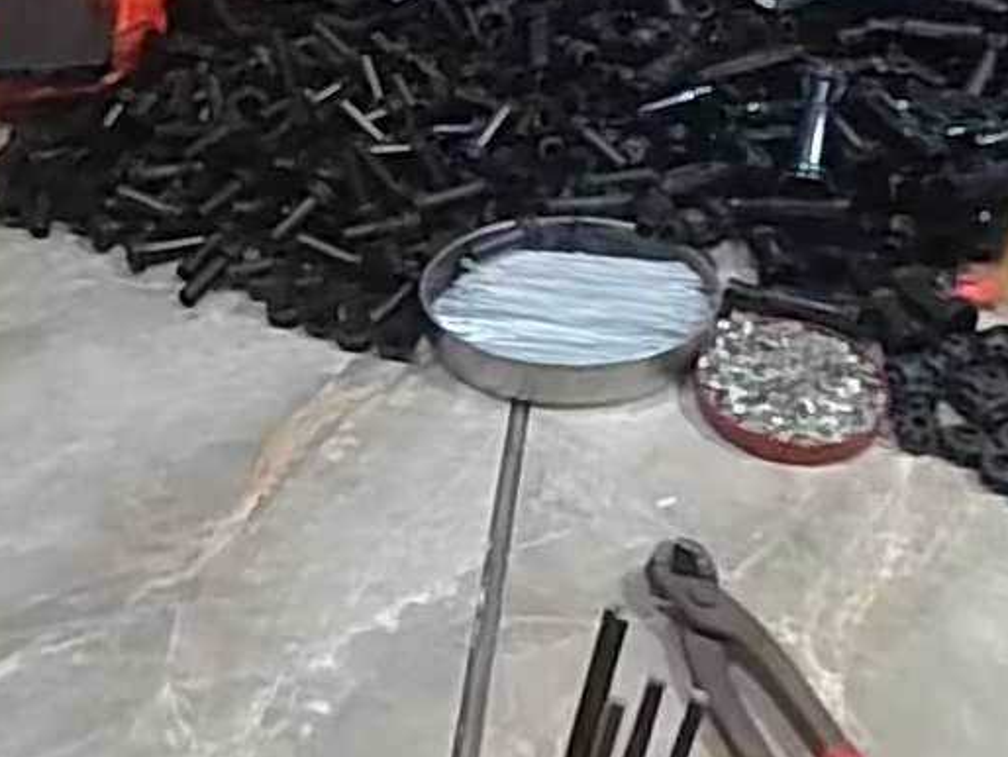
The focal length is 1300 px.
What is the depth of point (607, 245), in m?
0.596
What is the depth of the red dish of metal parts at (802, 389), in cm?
57.7
